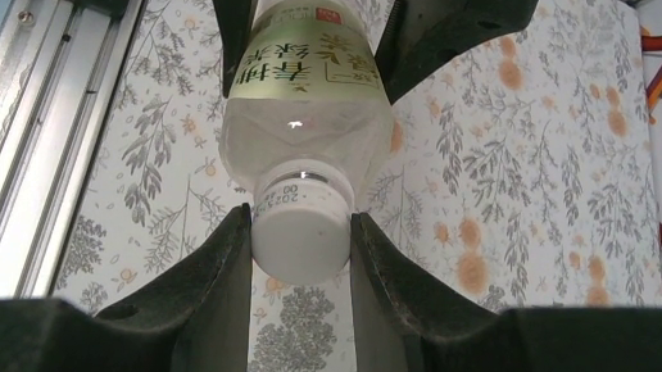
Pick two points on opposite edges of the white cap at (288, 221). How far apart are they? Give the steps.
Actual size ≈ 2.6 cm
Opposite edges: (254, 220), (349, 225)
Size in the image = sqrt((349 - 254)^2 + (225 - 220)^2) = 95 px
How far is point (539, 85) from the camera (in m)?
0.65
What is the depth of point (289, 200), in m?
0.14
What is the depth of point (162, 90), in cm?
42.9
